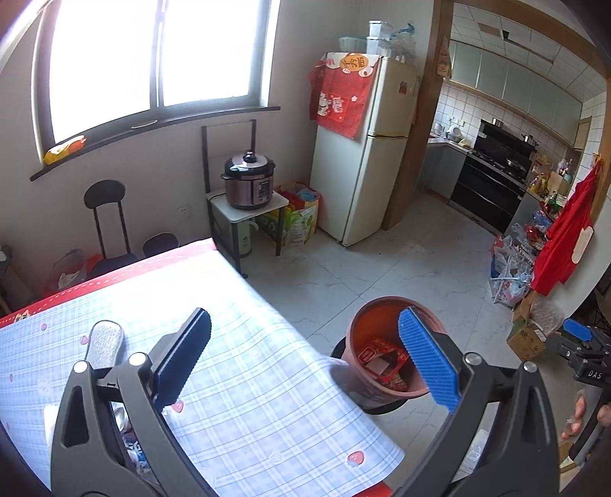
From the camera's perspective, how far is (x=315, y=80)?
1299 millimetres

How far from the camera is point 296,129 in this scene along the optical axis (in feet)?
5.13

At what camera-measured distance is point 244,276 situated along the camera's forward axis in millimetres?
1441

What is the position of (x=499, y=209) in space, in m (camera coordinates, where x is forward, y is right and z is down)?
(2.182, 2.414, -0.451)

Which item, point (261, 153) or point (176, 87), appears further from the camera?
point (261, 153)

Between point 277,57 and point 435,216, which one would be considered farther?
point 435,216

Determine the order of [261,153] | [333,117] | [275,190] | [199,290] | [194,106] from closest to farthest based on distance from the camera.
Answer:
[199,290] → [194,106] → [333,117] → [261,153] → [275,190]

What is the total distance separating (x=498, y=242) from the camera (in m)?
1.87

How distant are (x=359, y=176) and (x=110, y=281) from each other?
4.532 feet

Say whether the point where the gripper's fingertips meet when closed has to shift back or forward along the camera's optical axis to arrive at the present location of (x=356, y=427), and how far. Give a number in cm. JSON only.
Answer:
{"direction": "forward", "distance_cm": 13.0}

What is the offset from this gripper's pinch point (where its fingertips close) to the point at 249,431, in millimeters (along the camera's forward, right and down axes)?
(136, -85, 247)

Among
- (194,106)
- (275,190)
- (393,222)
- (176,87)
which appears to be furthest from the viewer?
(393,222)

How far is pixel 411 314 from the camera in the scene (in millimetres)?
98

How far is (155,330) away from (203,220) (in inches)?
48.37

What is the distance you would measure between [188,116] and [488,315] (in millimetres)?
2424

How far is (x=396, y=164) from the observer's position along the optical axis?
156.1cm

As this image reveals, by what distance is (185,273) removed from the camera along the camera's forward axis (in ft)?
1.61

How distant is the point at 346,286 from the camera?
58.67 inches

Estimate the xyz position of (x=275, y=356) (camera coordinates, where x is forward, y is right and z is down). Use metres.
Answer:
(0.357, -0.051, 0.184)

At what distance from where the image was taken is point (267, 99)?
1.30m

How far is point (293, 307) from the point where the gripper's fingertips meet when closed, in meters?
1.23

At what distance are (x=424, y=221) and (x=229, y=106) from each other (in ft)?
6.98

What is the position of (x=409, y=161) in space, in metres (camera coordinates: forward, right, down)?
(1.633, 0.801, -0.650)

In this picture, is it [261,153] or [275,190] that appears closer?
[261,153]

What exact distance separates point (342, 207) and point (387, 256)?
0.54 metres

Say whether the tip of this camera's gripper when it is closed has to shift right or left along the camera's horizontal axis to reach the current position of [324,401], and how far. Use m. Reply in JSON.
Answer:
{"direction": "right", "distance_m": 0.027}

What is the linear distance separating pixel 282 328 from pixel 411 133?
169.3 centimetres
